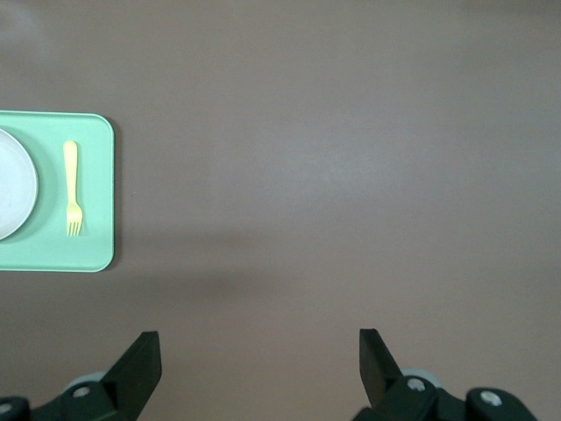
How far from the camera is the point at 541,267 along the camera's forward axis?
0.602 m

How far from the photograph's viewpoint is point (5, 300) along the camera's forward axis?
1.896 feet

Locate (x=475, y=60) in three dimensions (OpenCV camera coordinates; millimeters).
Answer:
(332, -260, 578)

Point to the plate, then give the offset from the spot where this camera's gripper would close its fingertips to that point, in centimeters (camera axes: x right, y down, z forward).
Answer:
[10,197], offset (-44.7, -8.4, 40.1)

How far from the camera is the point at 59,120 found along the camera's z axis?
0.562 meters

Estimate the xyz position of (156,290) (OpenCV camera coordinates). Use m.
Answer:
(-0.219, 0.136, 0.585)

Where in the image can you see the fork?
(72, 189)

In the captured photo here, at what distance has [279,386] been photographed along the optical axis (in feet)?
1.970

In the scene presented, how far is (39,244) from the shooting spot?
571 mm

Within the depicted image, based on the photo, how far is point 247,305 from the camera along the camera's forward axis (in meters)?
0.591

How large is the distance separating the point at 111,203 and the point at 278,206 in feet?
0.927

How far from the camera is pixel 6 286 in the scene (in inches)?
22.71

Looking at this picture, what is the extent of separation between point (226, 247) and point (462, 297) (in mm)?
427

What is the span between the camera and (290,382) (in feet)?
1.970

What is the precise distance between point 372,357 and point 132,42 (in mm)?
620

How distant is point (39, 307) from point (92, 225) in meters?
0.172
